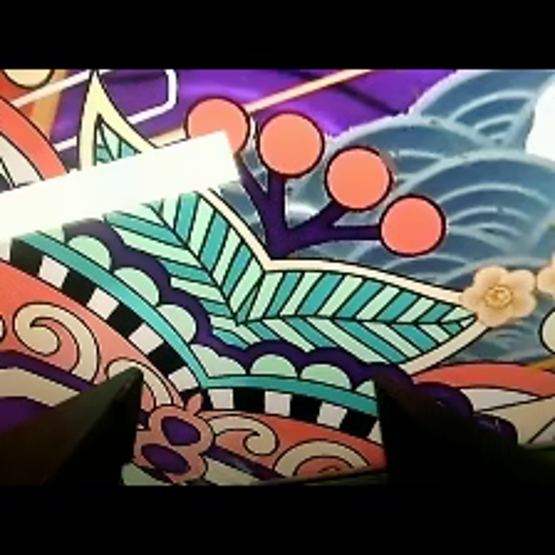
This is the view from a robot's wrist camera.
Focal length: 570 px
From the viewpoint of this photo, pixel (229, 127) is 27 centimetres away.
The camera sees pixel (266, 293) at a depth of 31 centimetres.
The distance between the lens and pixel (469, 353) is 30 centimetres.
